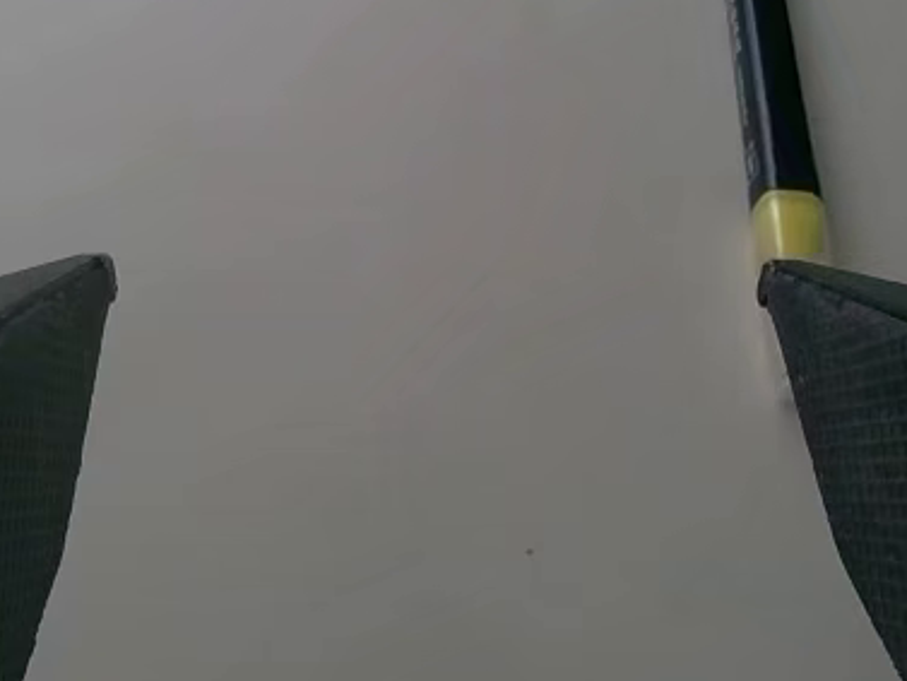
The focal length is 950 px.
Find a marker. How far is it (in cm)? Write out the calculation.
Pixel: (775, 135)
Endpoints: (731, 40), (791, 32)
Apparent span = sqrt((791 - 731)**2 + (40 - 32)**2) = 61 px
Actual span ~ 1.1 cm
Distance = focal length * actual span / apparent span = 950 * 1.1 / 61 = 17.1 cm
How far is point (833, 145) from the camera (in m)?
0.183
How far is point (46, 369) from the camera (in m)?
0.082
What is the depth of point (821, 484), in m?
0.093
